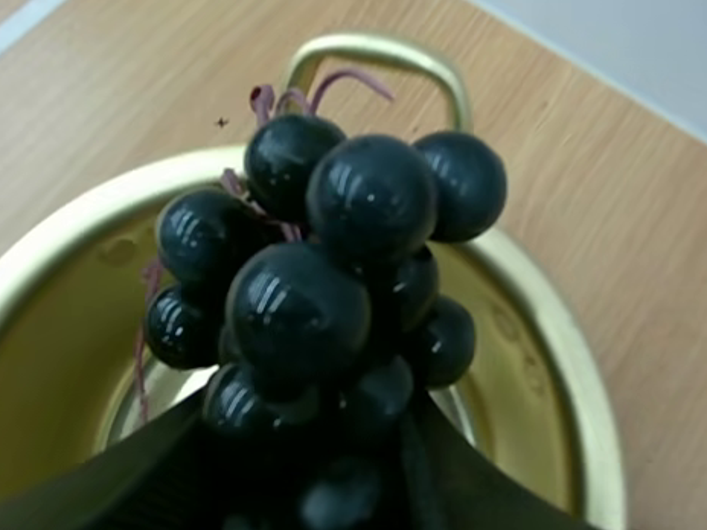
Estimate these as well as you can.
Is the spot at (529, 273) more remote from the camera than the spot at (381, 118)? Answer yes or no.

No.

From where this photo was taken, how far away is the spot at (623, 93)? Measure in cm. Just the number.

24.6

Which is closer to the camera if you compare the spot at (37, 63) and the spot at (646, 471)?

spot at (646, 471)

Quick one: depth of the spot at (645, 498)? Measure in cm. Just the number.

19.6

Find the distance between the spot at (58, 197) and the camera. Measure in cm. Just the number.

23.6

